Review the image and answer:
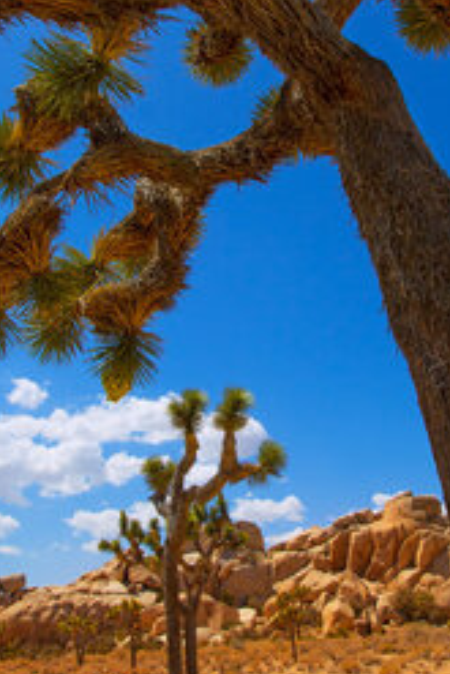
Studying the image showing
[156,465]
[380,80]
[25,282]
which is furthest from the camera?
[156,465]

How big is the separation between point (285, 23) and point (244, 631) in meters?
31.8

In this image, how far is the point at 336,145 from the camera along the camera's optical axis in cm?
290

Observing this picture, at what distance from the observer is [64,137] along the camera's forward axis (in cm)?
512

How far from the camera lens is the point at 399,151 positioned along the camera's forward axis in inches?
109

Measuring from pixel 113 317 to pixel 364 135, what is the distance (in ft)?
9.61

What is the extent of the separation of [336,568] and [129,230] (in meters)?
38.7

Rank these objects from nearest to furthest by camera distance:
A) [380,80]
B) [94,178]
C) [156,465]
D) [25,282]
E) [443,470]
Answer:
1. [443,470]
2. [380,80]
3. [94,178]
4. [25,282]
5. [156,465]

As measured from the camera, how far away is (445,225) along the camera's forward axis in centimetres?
263

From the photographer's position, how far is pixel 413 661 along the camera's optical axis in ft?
70.6

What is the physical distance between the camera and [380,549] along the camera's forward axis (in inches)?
1524

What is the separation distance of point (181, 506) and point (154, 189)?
8.01 m

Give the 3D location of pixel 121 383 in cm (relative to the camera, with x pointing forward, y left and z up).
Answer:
(567, 78, -32)

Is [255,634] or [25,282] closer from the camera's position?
[25,282]

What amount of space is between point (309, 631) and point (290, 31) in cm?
3175

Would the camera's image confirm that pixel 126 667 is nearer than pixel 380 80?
No

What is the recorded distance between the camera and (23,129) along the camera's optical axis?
519 centimetres

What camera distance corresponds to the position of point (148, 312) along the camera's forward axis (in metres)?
5.30

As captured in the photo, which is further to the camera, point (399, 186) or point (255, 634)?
point (255, 634)

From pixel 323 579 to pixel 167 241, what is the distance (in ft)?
113

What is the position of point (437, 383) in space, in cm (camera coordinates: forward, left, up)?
(245, -69, -14)

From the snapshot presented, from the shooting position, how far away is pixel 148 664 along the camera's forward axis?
2458 centimetres

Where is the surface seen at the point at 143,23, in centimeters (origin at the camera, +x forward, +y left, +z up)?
(392, 44, 172)
